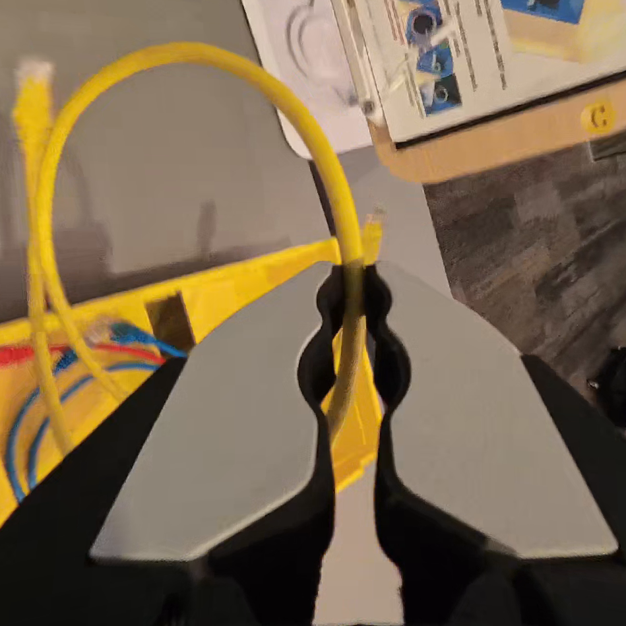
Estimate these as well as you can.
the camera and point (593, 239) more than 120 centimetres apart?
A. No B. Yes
B
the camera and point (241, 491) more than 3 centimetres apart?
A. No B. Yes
B
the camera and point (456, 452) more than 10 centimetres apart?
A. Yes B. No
B
